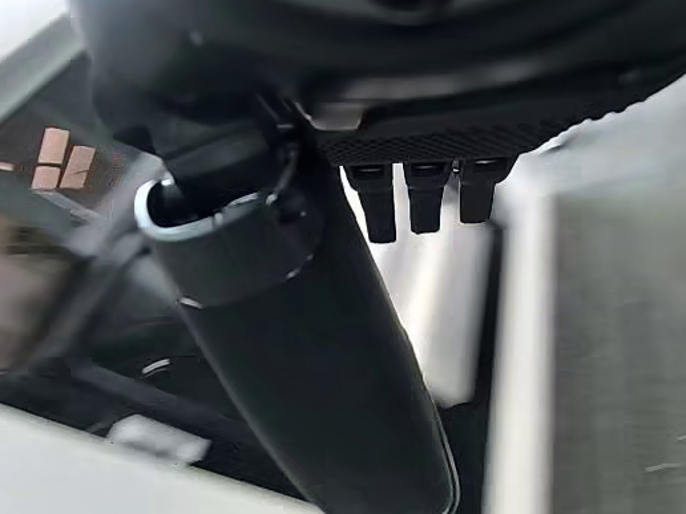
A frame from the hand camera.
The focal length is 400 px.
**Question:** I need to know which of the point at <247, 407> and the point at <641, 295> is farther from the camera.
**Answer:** The point at <641, 295> is deeper.

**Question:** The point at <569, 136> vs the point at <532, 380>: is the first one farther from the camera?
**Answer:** Yes

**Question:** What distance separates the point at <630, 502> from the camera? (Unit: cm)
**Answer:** It's 43.7cm away.

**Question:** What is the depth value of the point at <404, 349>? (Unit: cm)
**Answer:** Around 8.0cm.

